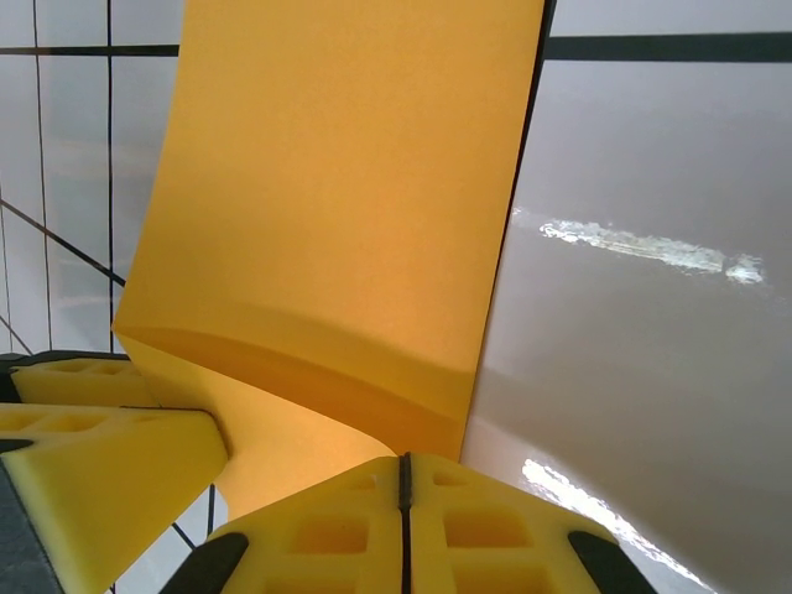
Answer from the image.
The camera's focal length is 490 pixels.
distance from camera to the orange-yellow paper sheet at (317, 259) (millimeters):
129
claw alignment to the orange-yellow paper sheet (millimeters; use signs: + is right and down):
(-23, -25)
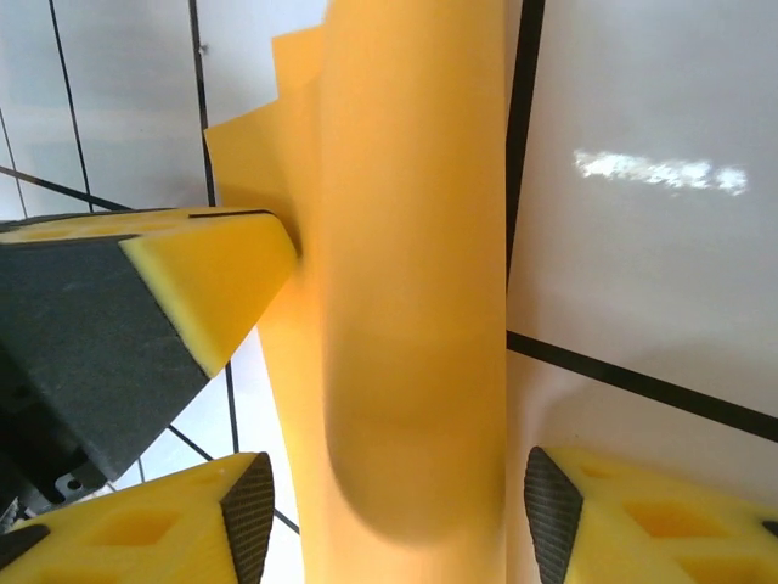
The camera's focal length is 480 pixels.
distance from camera to the orange-yellow paper sheet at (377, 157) (millimeters):
77
claw alignment to the orange-yellow paper sheet (millimeters; use signs: + is right and down):
(-4, -58)
